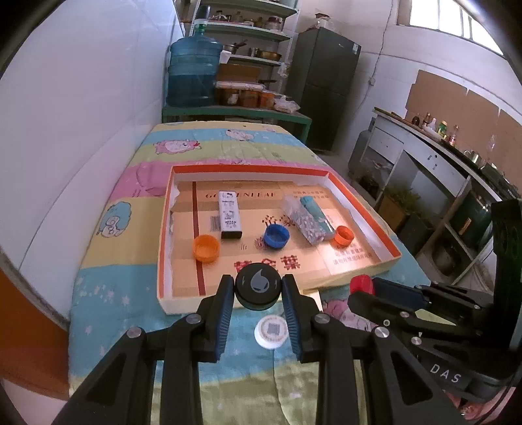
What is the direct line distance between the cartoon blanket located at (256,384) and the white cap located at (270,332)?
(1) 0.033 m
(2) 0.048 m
2
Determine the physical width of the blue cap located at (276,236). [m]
0.030 m.
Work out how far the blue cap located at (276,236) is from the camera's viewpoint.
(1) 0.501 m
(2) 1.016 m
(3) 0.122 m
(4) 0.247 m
4
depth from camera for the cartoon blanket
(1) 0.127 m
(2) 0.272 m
1
